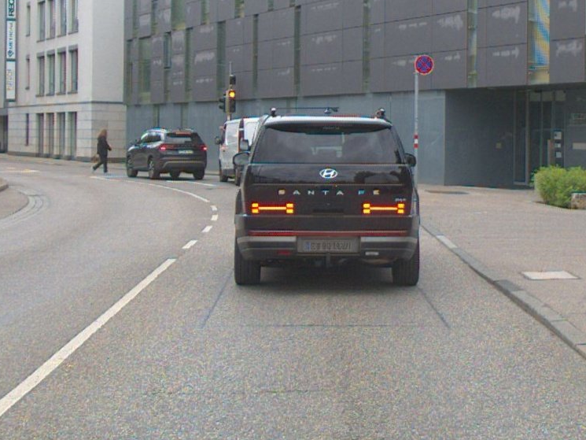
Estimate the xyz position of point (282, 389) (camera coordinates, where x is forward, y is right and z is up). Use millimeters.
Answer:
(7783, -61, -973)

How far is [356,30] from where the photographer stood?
1676 inches

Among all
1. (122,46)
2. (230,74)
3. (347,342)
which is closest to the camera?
(347,342)

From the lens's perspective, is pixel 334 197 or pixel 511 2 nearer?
pixel 334 197

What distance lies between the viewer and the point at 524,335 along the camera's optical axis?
9.76m

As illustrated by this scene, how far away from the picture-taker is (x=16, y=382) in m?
8.06

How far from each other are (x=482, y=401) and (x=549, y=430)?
63cm

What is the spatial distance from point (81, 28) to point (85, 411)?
69.4 meters

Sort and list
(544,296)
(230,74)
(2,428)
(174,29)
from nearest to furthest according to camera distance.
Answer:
(2,428), (544,296), (230,74), (174,29)

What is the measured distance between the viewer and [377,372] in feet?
27.1

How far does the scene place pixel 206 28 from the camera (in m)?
55.7

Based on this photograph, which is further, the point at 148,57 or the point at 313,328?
the point at 148,57

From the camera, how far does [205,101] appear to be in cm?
5596

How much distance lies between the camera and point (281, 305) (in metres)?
11.6

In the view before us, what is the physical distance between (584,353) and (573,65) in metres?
23.9

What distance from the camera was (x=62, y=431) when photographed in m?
6.72

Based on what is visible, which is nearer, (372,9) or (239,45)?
(372,9)

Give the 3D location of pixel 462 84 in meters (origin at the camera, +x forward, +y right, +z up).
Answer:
(36.65, 4.91, 3.76)

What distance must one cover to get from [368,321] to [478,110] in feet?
93.3

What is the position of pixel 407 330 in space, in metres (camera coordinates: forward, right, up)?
(9.96, 0.90, -0.82)

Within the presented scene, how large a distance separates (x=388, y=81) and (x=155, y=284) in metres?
28.3

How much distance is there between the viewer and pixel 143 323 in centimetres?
1044

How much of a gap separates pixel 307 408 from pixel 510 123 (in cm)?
3235
